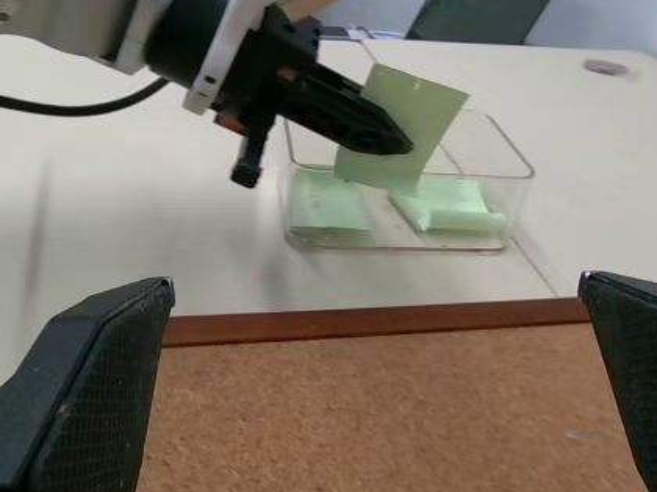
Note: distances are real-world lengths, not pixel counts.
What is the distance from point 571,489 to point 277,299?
167 mm

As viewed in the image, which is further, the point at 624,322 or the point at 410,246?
the point at 410,246

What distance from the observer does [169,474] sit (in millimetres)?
225

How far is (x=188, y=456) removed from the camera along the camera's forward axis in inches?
9.15

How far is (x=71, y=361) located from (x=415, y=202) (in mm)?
356

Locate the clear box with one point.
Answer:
[498,153]

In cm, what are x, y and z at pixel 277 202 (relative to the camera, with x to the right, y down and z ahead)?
(-3.4, -2.9, 41.7)

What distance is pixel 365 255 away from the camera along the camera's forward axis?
0.374 metres

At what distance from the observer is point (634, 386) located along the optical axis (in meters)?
0.087

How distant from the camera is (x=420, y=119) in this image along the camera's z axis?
1.049 feet

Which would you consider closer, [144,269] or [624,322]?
[624,322]

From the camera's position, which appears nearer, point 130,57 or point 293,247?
point 130,57

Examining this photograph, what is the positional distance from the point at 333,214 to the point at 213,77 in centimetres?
14.5

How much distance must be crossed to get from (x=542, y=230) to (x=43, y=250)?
12.43 inches

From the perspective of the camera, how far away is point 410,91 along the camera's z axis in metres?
0.310

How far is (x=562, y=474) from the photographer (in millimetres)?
243

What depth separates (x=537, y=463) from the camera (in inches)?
9.70

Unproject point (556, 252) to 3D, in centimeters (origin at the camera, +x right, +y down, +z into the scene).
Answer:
(14.7, 0.4, 39.7)
